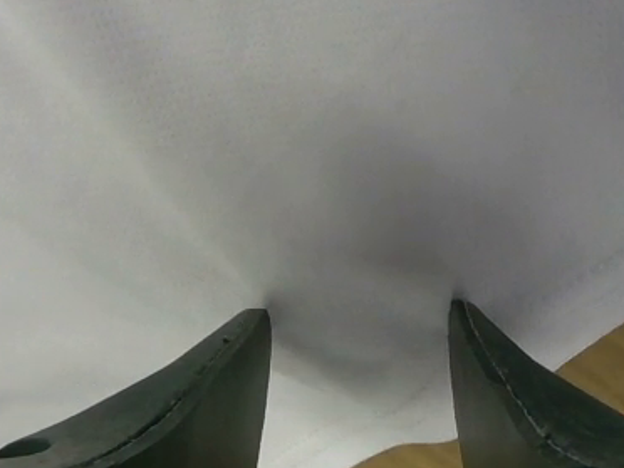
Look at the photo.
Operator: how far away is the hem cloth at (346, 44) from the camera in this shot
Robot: roughly 11.1 centimeters
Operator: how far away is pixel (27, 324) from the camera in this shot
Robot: roughly 18.3 centimeters
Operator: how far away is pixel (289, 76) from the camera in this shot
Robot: roughly 11.8 centimeters
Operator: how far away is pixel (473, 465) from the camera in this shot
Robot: roughly 11.4 centimeters
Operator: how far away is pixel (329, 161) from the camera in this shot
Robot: roughly 12.8 centimeters
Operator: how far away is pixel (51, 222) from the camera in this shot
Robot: roughly 15.4 centimeters
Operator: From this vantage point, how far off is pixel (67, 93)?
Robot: roughly 12.9 centimeters
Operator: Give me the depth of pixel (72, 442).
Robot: roughly 7.9 centimeters
